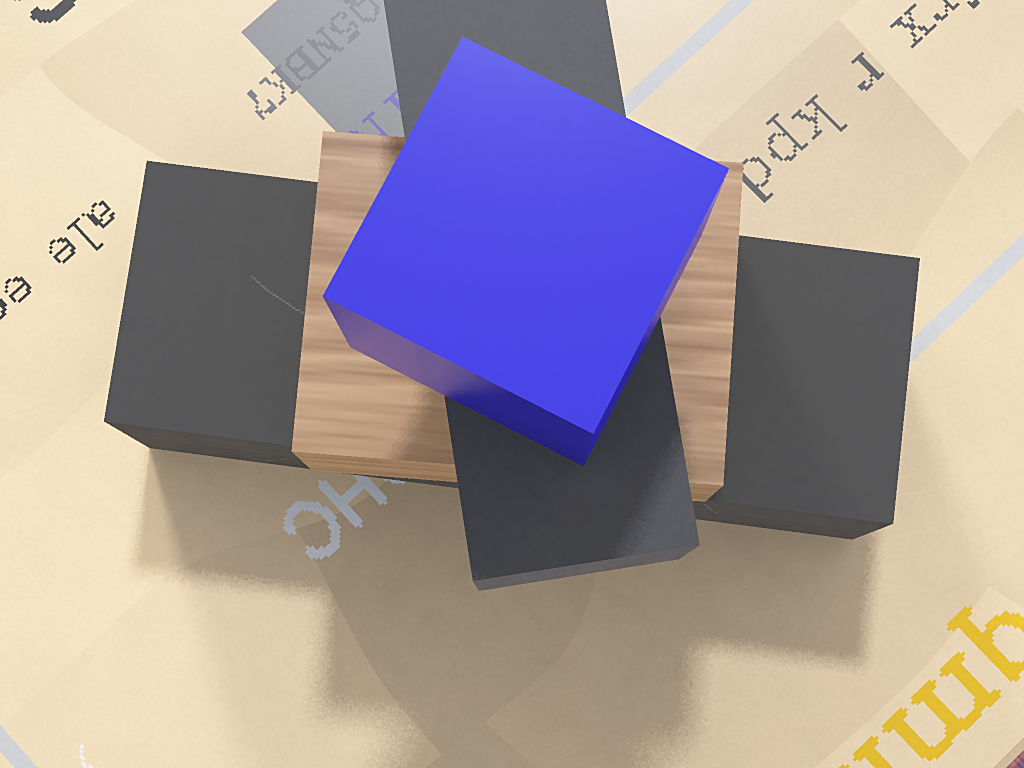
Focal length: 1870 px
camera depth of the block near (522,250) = 207 mm
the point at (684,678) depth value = 327 mm
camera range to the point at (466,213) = 207 mm
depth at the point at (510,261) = 206 mm
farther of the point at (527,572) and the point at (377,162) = the point at (377,162)
